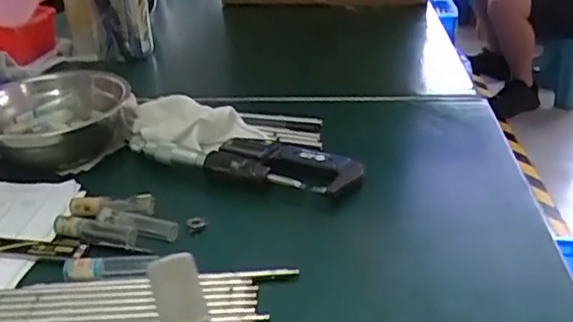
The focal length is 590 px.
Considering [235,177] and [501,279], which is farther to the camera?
[235,177]

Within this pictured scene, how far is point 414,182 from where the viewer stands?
0.439m

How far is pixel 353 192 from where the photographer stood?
1.376 feet

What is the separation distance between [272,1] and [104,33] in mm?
290

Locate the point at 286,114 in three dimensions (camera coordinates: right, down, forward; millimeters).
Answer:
(0, -41, 519)

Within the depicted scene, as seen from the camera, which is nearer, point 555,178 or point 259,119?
point 259,119

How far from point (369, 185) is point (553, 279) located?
142 mm

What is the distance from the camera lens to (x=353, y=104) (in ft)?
1.806

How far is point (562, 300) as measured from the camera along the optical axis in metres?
0.324

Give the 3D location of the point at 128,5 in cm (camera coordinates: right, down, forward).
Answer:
(-16.5, -16.4, 62.2)

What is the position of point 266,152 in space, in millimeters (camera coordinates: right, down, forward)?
(-15, -6, 442)

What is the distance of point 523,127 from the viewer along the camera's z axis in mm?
2041

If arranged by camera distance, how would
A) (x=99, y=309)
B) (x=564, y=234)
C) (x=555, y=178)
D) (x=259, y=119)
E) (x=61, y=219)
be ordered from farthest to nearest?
(x=555, y=178)
(x=564, y=234)
(x=259, y=119)
(x=61, y=219)
(x=99, y=309)

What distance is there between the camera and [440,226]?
0.401 meters

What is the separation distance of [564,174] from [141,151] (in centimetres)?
177.1

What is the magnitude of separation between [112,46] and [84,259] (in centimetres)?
35.1

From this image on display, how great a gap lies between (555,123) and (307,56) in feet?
5.093

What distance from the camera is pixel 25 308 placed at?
32.9cm

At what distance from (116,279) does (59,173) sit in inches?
5.64

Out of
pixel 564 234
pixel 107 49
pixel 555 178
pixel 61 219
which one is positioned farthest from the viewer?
pixel 555 178

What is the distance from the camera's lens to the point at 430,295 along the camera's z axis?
0.356m

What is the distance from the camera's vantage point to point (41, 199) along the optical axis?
16.80 inches

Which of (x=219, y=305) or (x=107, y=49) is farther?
(x=107, y=49)
